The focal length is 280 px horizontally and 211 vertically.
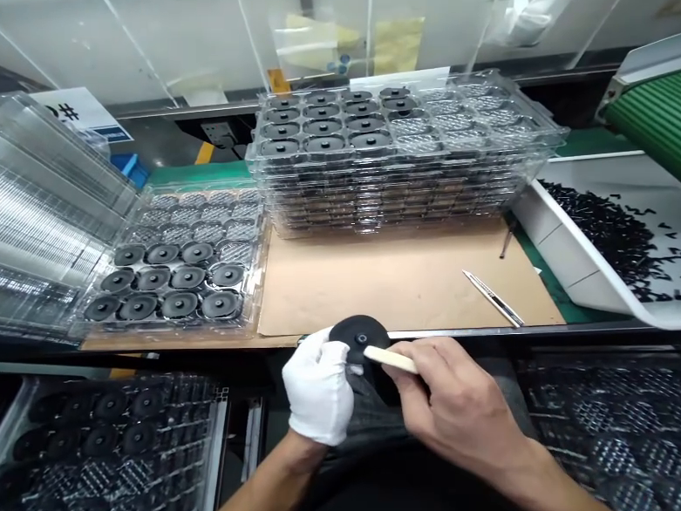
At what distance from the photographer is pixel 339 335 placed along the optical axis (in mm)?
280

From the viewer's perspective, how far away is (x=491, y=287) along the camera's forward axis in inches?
20.17

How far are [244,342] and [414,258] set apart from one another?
15.07 inches

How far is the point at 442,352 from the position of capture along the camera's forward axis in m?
0.234

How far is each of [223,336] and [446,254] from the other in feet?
1.538

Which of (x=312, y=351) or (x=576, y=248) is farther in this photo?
(x=576, y=248)

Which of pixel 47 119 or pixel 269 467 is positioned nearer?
pixel 269 467

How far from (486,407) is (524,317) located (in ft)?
1.100

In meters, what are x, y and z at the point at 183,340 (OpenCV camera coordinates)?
(-0.281, 0.202, 0.476)

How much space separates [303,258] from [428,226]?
0.286 meters

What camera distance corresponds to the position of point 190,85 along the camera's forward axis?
0.622 metres

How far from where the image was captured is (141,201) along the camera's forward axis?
26.37 inches

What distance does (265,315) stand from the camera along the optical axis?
50.1 centimetres

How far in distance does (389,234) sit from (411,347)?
1.357 ft

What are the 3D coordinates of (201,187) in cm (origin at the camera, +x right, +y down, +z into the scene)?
(-34.0, -21.9, 68.7)

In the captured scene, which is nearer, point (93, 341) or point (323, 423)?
point (323, 423)

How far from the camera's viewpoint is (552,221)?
0.514 meters

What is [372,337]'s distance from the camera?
0.286m

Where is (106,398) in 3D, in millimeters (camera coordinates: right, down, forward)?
(-469, 382, 520)

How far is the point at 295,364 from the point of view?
26.4 cm

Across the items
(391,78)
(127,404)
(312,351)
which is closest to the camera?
(312,351)

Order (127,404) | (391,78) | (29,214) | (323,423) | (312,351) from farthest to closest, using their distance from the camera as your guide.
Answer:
(391,78) → (127,404) → (29,214) → (312,351) → (323,423)

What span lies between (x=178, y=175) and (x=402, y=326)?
84.8 centimetres
